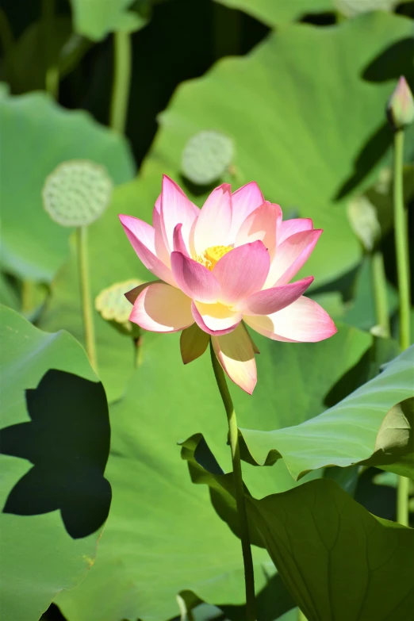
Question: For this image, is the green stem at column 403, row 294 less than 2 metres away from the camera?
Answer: Yep

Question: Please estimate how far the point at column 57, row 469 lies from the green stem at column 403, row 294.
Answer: 0.45 metres

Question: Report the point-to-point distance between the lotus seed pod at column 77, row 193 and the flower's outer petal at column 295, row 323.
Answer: 0.51 metres

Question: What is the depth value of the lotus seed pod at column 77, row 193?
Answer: 1.35 metres

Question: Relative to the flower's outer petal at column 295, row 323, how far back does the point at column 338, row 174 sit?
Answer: 0.75 metres

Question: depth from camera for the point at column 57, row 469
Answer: 1.07 metres

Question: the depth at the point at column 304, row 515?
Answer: 0.97 metres

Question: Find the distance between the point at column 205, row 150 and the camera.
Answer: 1.61 metres

